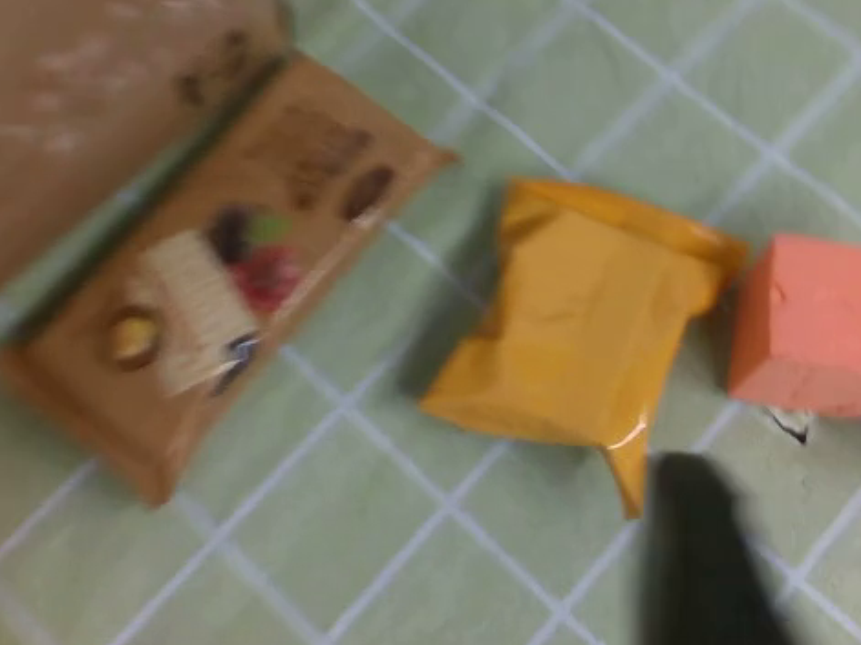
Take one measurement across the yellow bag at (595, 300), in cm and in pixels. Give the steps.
Actual span ≈ 7.7 cm
Endpoints: (537, 440), (636, 202)
Span in pixels = √((636 - 537)² + (440 - 202)²) = 258 px
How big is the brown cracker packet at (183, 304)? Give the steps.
Actual span ≈ 13.3 cm
Endpoints: (75, 435), (359, 91)
Span in pixels = √((359 - 75)² + (435 - 91)²) = 446 px
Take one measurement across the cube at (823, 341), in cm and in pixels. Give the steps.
Actual span ≈ 4.9 cm
Endpoints: (814, 409), (837, 244)
Span in pixels = √((837 - 814)² + (409 - 244)²) = 167 px
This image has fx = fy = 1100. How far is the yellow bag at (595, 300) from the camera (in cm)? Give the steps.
Distance = focal length × actual span / span in pixels = 1100 × 7.7 / 258 = 32.8 cm
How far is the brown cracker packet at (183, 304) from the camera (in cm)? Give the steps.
Distance = focal length × actual span / span in pixels = 1100 × 13.3 / 446 = 32.8 cm
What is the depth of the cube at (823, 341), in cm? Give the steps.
Distance = focal length × actual span / span in pixels = 1100 × 4.9 / 167 = 32.3 cm
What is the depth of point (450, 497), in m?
0.318
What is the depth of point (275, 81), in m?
0.353
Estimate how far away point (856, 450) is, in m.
0.321
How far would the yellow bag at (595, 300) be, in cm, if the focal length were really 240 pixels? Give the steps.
Distance = focal length × actual span / span in pixels = 240 × 7.7 / 258 = 7.2 cm
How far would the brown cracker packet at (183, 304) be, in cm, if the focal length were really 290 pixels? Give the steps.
Distance = focal length × actual span / span in pixels = 290 × 13.3 / 446 = 8.6 cm
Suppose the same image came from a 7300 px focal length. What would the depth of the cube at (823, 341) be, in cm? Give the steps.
Distance = focal length × actual span / span in pixels = 7300 × 4.9 / 167 = 214.2 cm
